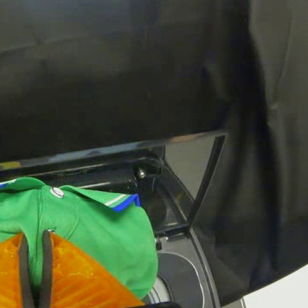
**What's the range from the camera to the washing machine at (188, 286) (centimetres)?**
~40.5 centimetres

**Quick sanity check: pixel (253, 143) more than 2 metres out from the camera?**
No

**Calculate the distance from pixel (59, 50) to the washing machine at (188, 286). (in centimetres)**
~71.4 centimetres

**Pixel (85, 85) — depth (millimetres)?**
~801 millimetres

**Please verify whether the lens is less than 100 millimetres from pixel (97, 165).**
No

